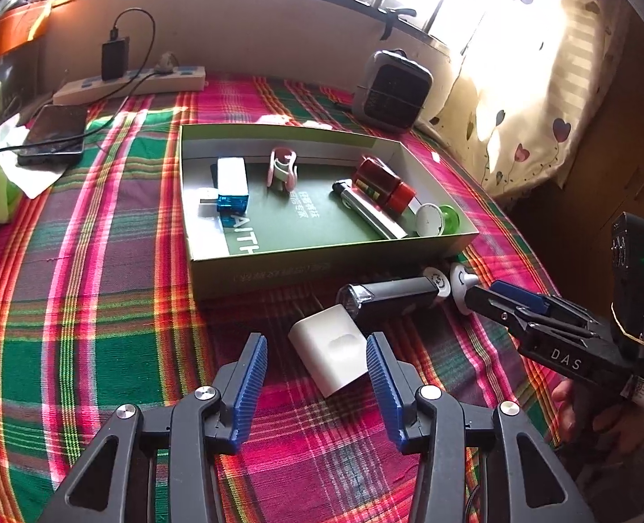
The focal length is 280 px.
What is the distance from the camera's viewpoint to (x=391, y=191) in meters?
0.23

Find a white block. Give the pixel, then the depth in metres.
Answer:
(336, 349), 0.128 metres

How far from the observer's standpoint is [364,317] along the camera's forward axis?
15.0 cm

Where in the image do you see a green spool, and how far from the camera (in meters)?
(436,220), 0.223 meters

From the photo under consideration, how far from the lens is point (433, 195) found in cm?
26.8

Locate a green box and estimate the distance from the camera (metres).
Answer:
[208,260], 0.115 metres

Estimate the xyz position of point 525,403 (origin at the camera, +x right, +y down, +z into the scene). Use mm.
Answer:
(176, 120, 163)

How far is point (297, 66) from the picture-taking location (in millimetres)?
450

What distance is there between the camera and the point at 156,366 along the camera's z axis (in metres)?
0.11

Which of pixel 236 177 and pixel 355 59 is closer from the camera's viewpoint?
pixel 236 177

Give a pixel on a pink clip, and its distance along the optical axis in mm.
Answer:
[282, 169], 221 mm

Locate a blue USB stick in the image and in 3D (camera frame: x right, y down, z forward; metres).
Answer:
[232, 184], at (-0.063, -0.054, 0.182)

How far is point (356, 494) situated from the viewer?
99 mm

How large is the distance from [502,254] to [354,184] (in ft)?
0.71

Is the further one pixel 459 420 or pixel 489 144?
pixel 489 144

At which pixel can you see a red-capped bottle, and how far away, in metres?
(383, 182), 0.235 metres

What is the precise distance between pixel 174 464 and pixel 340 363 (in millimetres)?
91

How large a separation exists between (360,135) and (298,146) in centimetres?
7.0

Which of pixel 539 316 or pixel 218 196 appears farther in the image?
pixel 218 196

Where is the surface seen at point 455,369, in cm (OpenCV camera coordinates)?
(9.3, 7.4, 16.6)

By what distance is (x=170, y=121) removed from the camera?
0.799ft

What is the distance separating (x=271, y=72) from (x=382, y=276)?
0.48m

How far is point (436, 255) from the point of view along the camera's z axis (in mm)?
222
